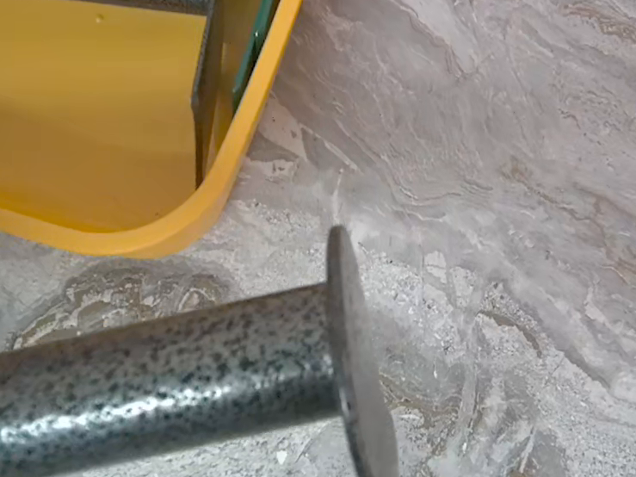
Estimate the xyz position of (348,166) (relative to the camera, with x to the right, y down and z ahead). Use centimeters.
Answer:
(1.8, -3.6, 32.6)

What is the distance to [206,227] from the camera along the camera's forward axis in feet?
0.89

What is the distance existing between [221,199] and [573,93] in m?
0.23

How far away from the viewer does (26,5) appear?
0.35 meters

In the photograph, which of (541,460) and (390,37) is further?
(390,37)

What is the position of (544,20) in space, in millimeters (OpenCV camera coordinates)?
(143, -127, 354)

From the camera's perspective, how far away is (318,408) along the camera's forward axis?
8.9 cm

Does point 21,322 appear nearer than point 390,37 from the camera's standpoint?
Yes

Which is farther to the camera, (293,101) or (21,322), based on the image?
(293,101)

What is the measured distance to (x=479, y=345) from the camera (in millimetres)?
300

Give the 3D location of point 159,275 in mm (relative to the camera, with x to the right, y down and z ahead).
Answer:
(-79, 19, 309)

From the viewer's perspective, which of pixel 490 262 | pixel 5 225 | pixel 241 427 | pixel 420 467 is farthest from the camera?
pixel 490 262

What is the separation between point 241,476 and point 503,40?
0.905ft

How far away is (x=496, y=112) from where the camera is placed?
0.34 meters

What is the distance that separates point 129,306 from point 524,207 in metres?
0.22

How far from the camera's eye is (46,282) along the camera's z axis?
30.8 centimetres

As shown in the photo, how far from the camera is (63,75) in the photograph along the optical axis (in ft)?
1.10

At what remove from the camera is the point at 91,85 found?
1.099 ft

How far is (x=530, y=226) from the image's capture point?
319mm

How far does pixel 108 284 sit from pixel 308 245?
0.10 m

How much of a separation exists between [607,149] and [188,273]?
250mm

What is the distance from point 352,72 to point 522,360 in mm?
180

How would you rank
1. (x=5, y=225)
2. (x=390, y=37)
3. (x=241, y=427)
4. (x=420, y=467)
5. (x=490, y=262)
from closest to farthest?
(x=241, y=427) → (x=5, y=225) → (x=420, y=467) → (x=490, y=262) → (x=390, y=37)
